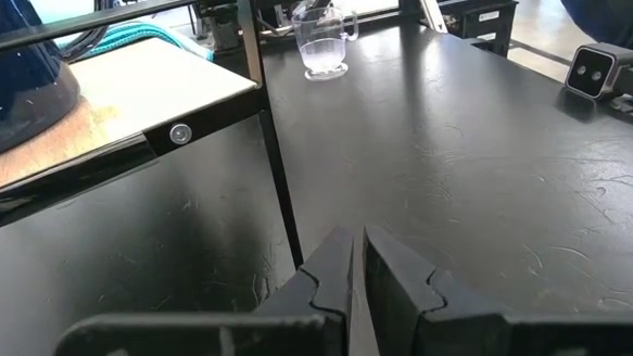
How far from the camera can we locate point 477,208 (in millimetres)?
261

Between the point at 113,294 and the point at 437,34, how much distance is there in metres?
0.59

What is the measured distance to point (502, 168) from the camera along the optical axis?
0.960 feet

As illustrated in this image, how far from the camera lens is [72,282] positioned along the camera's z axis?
267 millimetres

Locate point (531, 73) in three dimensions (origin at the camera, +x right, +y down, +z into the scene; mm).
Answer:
(264, -129, 423)

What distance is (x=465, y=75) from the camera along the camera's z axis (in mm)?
447

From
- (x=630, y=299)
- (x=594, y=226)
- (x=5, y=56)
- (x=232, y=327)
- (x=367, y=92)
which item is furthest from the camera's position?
(x=367, y=92)

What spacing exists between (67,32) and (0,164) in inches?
2.20

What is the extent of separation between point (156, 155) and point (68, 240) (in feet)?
0.82

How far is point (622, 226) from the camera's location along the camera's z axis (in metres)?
0.23

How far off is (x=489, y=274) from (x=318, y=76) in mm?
385

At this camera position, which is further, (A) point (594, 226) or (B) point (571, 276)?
(A) point (594, 226)

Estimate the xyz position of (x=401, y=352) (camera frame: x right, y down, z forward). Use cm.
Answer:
(1.7, 3.5, 6.9)

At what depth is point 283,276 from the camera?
24.0 centimetres

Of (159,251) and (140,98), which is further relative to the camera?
(159,251)

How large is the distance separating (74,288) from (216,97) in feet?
0.73

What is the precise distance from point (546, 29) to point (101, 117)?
3.12m

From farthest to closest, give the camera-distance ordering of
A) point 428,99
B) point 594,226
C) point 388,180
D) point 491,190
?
1. point 428,99
2. point 388,180
3. point 491,190
4. point 594,226

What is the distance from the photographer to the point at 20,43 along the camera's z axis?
8.8 centimetres

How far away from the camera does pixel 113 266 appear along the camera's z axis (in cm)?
27.4

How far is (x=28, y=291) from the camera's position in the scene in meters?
0.27

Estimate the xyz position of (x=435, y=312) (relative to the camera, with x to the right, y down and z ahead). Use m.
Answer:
(0.021, 0.023, 0.060)

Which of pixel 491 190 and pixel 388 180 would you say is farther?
pixel 388 180
